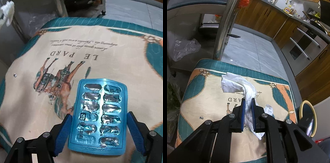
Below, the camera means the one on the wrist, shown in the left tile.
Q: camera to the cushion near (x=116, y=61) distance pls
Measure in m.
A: 0.164 meters
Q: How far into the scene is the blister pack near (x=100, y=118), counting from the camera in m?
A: 0.105 meters
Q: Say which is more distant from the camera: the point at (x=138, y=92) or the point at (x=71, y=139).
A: The point at (x=138, y=92)
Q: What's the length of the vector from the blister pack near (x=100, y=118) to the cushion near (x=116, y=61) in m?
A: 0.106 meters
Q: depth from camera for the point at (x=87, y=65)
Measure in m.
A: 0.173 meters
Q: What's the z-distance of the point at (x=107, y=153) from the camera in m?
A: 0.085 meters
